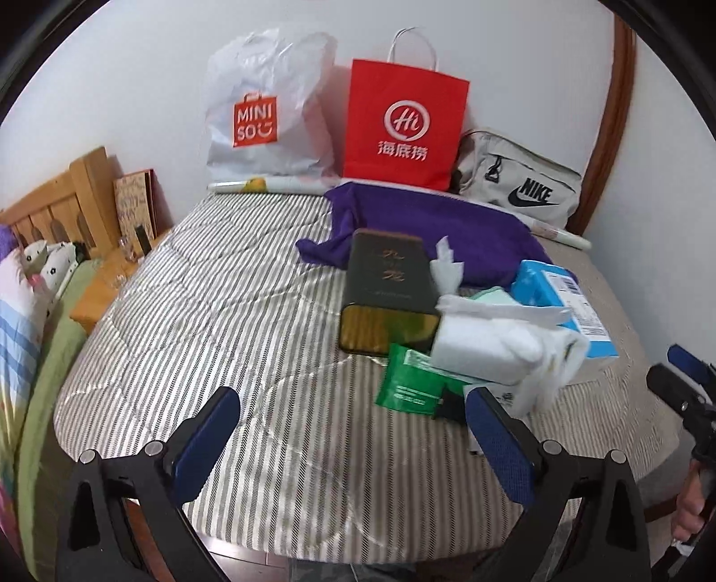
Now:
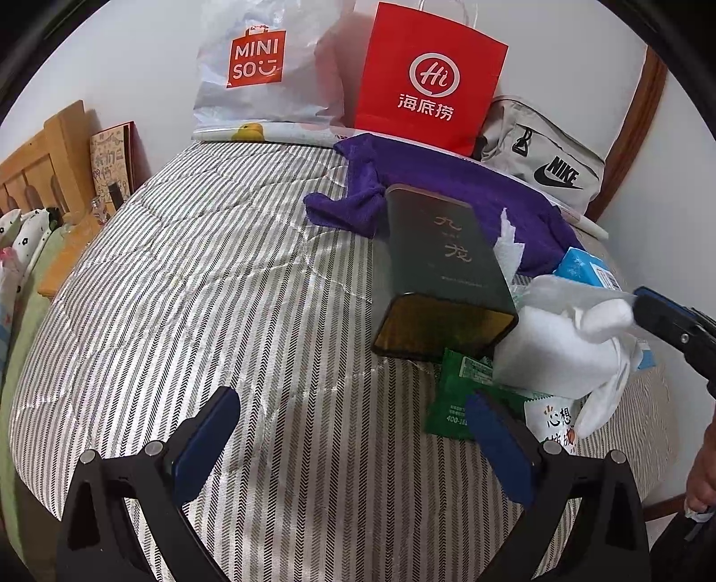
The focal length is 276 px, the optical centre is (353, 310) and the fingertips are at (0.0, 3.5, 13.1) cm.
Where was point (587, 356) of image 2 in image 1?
[505, 349]
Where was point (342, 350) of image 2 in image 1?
[318, 349]
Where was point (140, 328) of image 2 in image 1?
[178, 337]
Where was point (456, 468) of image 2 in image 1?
[402, 432]
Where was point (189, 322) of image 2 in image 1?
[213, 332]
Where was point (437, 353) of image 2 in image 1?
[389, 350]
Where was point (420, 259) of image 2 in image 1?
[364, 283]
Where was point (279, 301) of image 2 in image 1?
[277, 318]
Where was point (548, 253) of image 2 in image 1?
[508, 268]
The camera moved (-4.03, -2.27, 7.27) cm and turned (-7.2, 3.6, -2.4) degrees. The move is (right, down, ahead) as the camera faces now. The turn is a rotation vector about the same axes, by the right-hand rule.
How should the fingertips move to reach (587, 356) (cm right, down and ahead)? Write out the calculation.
Same point in image 1: (505, 349)
Lens distortion: too large to triangulate
Depth by eye ~ 11.0 cm
Right of the camera ~ 13.0 cm
Down from the camera ~ 2.6 cm
From the fingertips = (right, down, depth) - fingertips = (13.0, 2.6, 11.0) - (0.0, 3.5, 13.1) = (13.0, -0.9, -2.1) cm
Between the fingers? no
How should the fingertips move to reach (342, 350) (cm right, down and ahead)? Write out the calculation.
Same point in image 1: (318, 349)
Lens distortion: small
Without the rotation = (318, 349) rotated by (7.2, -3.6, 2.4) degrees = (300, 312)
Shift in x = 300 - 342 = -42 px
Pixels from centre = 300 - 353 = -53 px
Depth = (focal length * move right - pixels from centre * move ahead) / shift = (276 * (-4.03) - (-53) * 7.27) / (-42) = (-1112.28 - (-385.31)) / (-42) = -726.97 / (-42) = 17.3 cm
Right of the camera = (x - centre x) * depth / focal length = (342 - 353) * 17.3 / 276 = -0.7 cm
Down from the camera = (y - centre y) * depth / focal length = (350 - 310) * 17.3 / 276 = 2.5 cm
From the fingertips = (right, down, depth) - fingertips = (-0.7, 2.5, 17.3) - (0.0, 3.5, 13.1) = (-0.7, -1.0, 4.2) cm
Between the fingers? no
